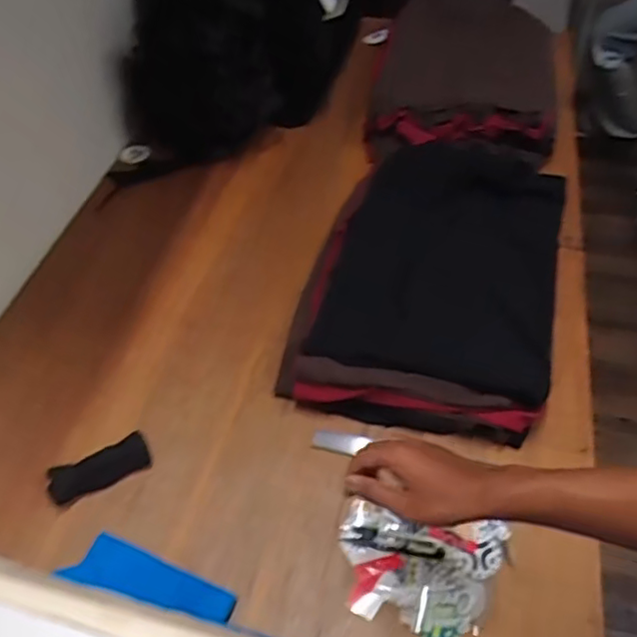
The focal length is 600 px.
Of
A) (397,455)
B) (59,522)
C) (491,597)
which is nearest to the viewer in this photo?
(397,455)

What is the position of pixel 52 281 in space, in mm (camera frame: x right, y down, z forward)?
(-426, -60, 961)

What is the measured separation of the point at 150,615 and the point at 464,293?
60.1cm

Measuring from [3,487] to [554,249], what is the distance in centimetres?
87.5

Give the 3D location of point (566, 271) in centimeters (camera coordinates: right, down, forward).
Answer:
(40.3, -7.7, 97.5)

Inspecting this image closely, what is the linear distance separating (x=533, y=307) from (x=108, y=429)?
0.63 metres

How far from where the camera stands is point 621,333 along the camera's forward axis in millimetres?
1856

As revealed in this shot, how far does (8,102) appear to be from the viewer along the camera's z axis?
3.316 feet

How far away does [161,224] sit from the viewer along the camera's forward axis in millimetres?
1046

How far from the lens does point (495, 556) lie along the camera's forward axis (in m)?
0.70

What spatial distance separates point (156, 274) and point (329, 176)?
14.67 inches

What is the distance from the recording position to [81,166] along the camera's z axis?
112.0cm

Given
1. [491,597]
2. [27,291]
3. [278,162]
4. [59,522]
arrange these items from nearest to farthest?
[491,597] < [59,522] < [27,291] < [278,162]

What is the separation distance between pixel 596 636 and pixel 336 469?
337 millimetres

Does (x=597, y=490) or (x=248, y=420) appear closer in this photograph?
(x=597, y=490)

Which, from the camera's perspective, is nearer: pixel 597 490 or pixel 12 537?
pixel 597 490

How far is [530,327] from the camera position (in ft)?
2.88

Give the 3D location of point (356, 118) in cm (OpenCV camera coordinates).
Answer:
(7.4, -38.7, 116.1)

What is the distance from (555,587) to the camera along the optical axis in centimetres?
67.4

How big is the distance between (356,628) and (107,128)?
96.8 cm

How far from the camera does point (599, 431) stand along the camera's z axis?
1671mm

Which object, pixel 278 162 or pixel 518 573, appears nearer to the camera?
pixel 518 573

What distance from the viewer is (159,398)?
0.82 m
